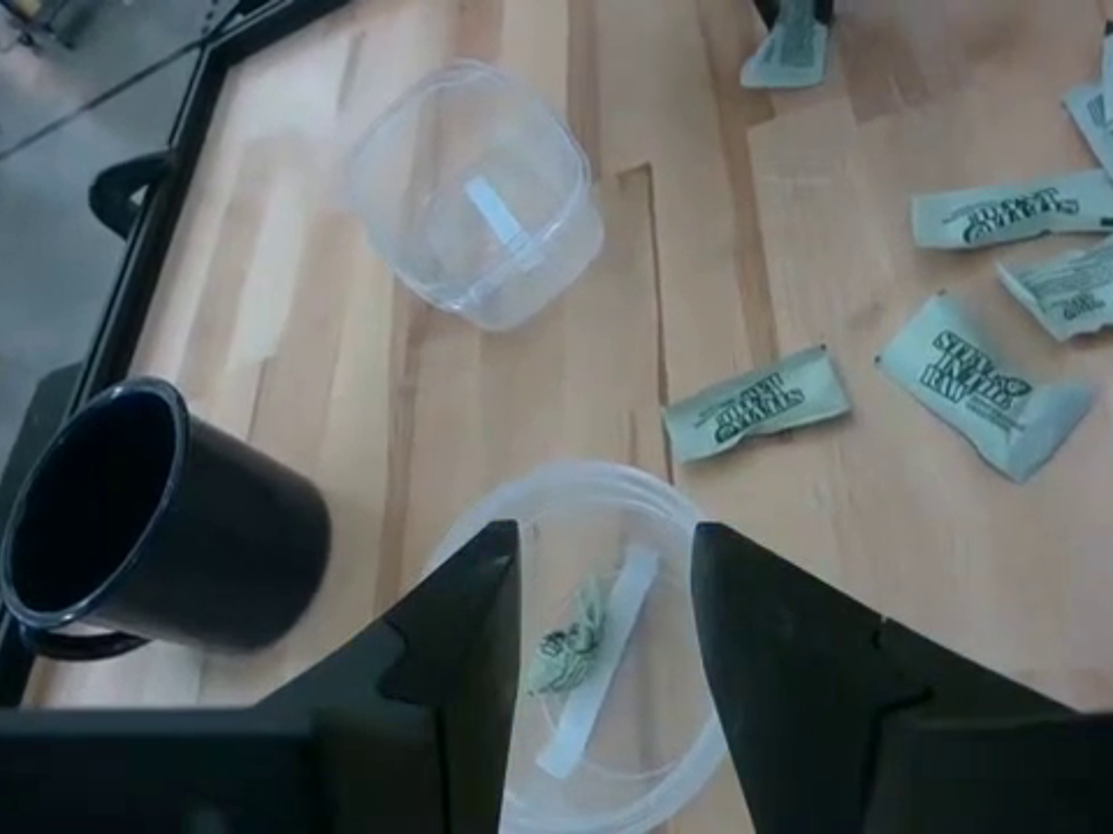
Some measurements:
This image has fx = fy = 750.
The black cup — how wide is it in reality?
Something like 121mm.
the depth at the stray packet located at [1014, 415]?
Maybe 223mm.
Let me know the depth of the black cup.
Estimated at 262mm.
